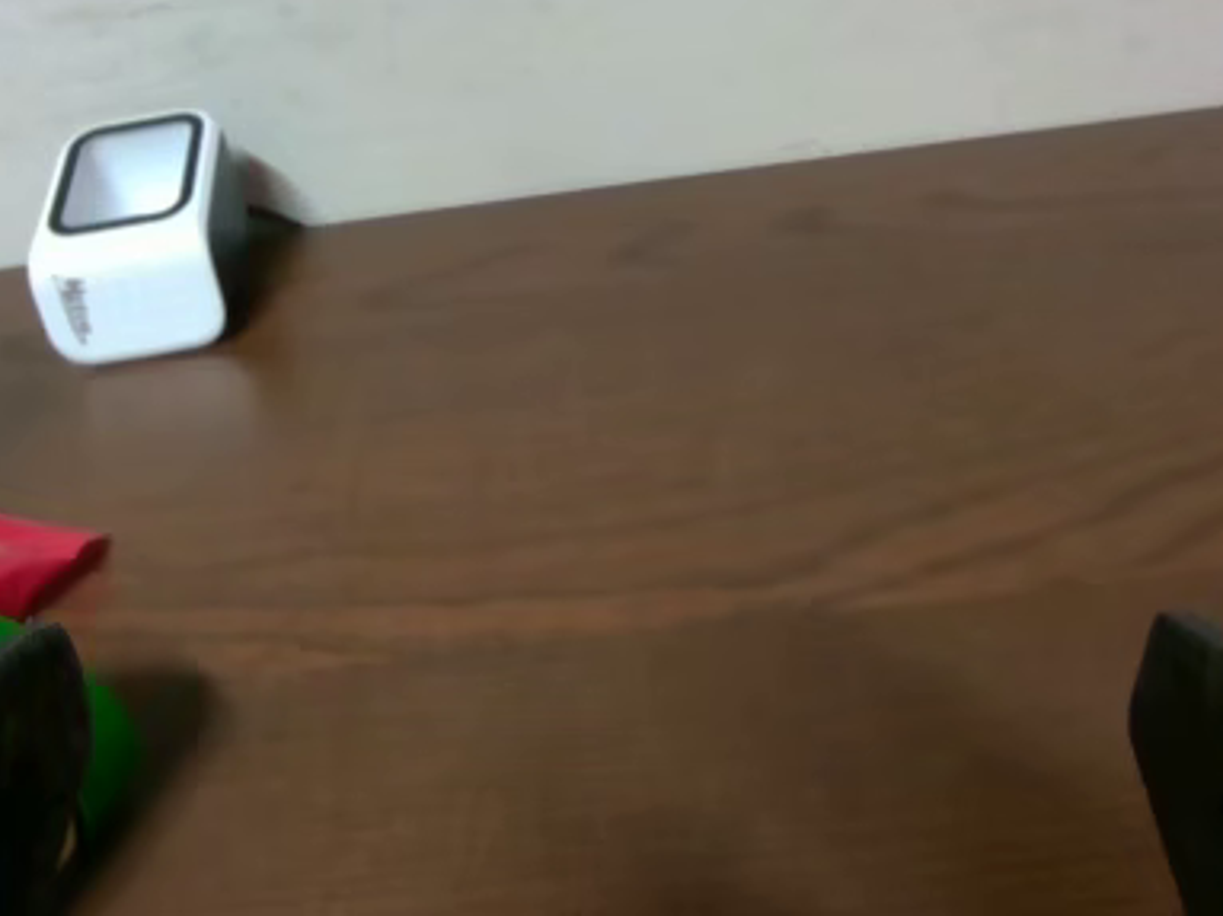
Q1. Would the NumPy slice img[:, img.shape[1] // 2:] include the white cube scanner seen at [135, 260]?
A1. no

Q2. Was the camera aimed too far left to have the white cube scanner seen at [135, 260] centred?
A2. no

